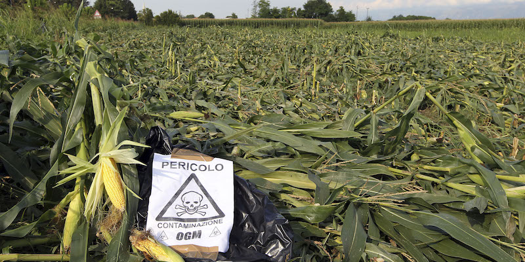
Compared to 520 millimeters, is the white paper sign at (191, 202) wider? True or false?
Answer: false
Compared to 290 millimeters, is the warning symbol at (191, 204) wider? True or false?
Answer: false
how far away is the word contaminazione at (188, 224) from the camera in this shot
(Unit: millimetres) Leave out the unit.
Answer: 978
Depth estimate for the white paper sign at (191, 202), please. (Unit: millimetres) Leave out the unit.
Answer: 1001
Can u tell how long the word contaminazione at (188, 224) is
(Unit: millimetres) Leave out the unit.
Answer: 167
